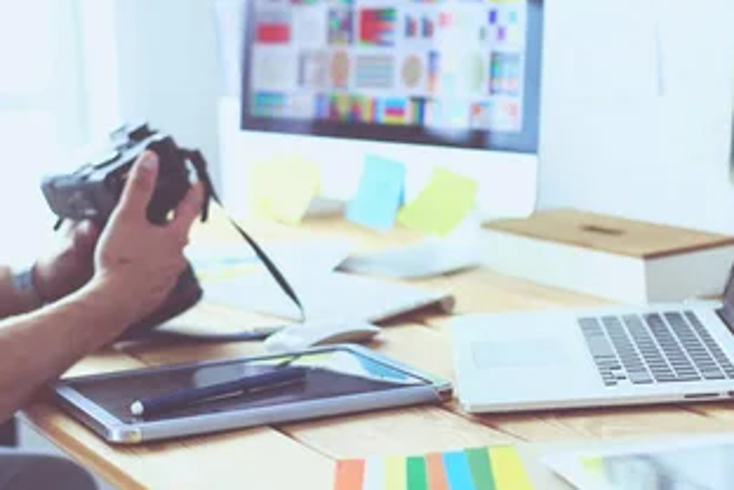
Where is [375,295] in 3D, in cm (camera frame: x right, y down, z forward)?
(1, 5, 171)

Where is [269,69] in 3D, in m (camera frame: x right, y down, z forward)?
(-0.13, -0.23, 2.02)

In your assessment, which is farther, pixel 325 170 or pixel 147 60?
pixel 147 60

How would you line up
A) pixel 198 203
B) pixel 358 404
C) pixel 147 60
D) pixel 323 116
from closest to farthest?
pixel 358 404, pixel 198 203, pixel 323 116, pixel 147 60

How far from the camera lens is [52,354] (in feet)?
4.50

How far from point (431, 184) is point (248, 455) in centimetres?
70

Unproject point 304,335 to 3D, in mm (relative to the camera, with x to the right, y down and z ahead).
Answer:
(-61, 88, 1534)

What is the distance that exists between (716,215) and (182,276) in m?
0.70

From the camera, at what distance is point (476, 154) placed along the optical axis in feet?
5.83

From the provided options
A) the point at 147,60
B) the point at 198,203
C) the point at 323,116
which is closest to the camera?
the point at 198,203

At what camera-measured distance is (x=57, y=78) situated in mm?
2753

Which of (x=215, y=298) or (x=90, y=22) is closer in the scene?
(x=215, y=298)

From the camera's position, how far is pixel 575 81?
85.0 inches

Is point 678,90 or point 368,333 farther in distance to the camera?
point 678,90

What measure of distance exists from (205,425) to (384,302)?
447mm

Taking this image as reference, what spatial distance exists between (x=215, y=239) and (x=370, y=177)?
273mm

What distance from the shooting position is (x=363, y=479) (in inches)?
43.6

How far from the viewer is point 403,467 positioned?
3.67 feet

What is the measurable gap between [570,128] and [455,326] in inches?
28.2

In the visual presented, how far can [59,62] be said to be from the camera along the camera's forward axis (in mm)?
2746

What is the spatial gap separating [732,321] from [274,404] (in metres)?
0.47

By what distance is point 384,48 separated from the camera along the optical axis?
6.19 ft

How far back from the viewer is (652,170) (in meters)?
2.03
